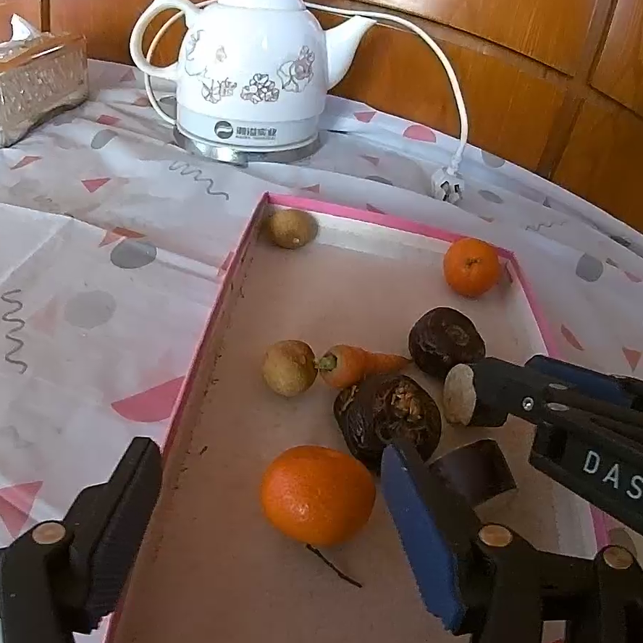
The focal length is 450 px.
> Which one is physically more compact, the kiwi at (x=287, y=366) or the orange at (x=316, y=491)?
the kiwi
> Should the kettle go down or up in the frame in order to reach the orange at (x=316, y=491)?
down
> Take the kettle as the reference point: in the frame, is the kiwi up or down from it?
down
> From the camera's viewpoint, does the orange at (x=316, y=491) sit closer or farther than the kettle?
closer
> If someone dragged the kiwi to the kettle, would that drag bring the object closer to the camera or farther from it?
farther
